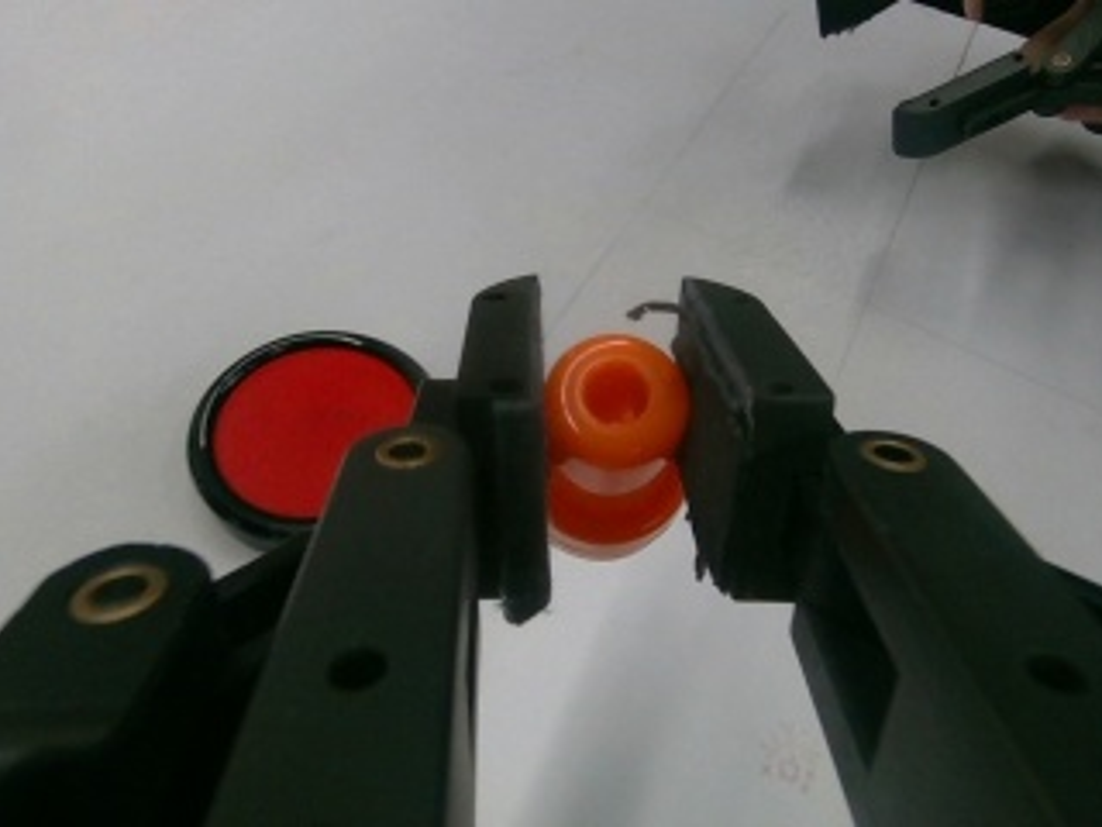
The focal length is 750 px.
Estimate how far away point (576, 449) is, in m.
0.10
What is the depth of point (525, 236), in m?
0.27
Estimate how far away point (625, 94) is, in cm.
33.2
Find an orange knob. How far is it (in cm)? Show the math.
Location: (614, 394)
Edges: (616, 335), (616, 556)
Size in pixels = 556 - 335 = 221 px
Physical size ~ 3.2 cm
Depth = focal length * physical size / size in pixels = 750 * 3.2 / 221 = 10.9 cm
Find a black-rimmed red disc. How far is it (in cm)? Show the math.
Location: (321, 387)
Edges: (214, 510), (368, 339)
Size in pixels = sqrt((368 - 214)**2 + (510 - 339)**2) = 230 px
Physical size ~ 6.4 cm
Depth = focal length * physical size / size in pixels = 750 * 6.4 / 230 = 20.9 cm
